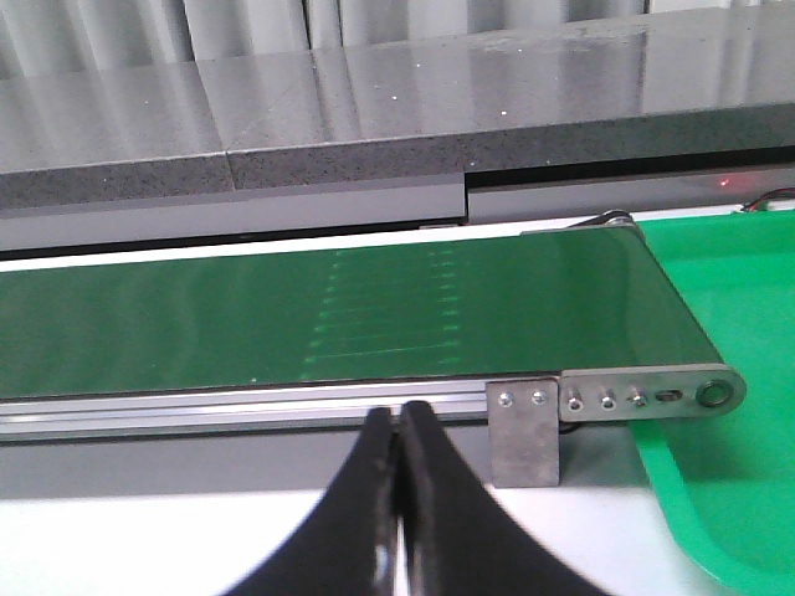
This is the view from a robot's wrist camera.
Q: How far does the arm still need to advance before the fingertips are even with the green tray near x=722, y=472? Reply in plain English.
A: In the gripper's forward direction, the gap from the tips to the green tray near x=722, y=472 measures 16.1 cm.
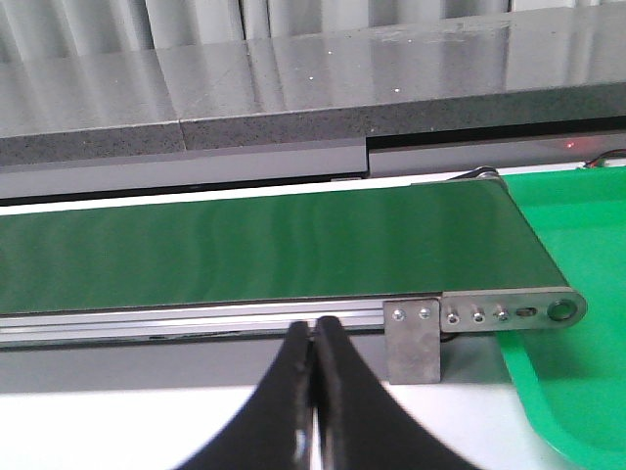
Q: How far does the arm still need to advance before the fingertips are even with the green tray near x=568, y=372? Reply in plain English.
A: In the gripper's forward direction, the gap from the tips to the green tray near x=568, y=372 measures 16.1 cm.
